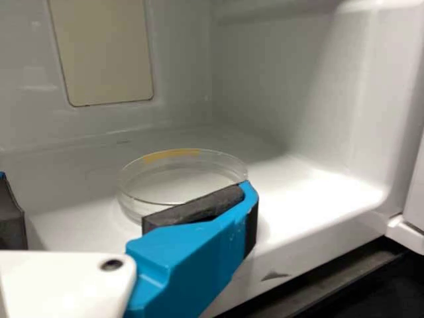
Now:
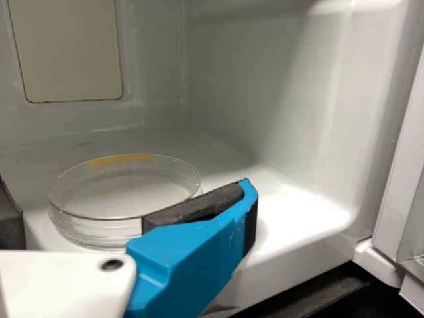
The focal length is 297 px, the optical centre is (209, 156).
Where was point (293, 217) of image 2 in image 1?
[330, 198]
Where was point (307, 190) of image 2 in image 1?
[340, 173]
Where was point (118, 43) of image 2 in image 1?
[148, 47]
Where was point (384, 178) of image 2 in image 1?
[413, 158]
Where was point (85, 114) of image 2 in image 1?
[120, 115]
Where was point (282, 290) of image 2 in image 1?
[324, 262]
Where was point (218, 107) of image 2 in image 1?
[246, 102]
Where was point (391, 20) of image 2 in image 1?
[416, 17]
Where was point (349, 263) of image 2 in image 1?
[382, 237]
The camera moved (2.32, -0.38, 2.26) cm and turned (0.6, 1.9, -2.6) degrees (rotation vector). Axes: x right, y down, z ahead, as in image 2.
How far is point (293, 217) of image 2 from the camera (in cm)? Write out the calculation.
In image 1: (330, 198)
Lens distortion: small
With the camera's turn undone = (330, 198) rotated by (-0.6, -1.9, 2.6) degrees = (317, 206)
Shift in x = 317 - 293 = 24 px
Pixels from centre = 317 - 209 = 108 px
Depth = (focal length * move right - pixels from centre * move ahead) / shift = (297 * 2.32 - 108 * 2.26) / 24 = (689.04 - 244.08) / 24 = 444.96 / 24 = 18.5 cm
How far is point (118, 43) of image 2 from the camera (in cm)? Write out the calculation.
In image 1: (148, 47)
Lens distortion: small
With the camera's turn undone = (148, 47) rotated by (-0.6, -1.9, 2.6) degrees = (143, 47)
Shift in x = 143 - 118 = 25 px
Pixels from centre = 143 - 209 = -66 px
Depth = (focal length * move right - pixels from centre * move ahead) / shift = (297 * 2.32 - (-66) * 2.26) / 25 = (689.04 - (-149.16)) / 25 = 838.2 / 25 = 33.5 cm
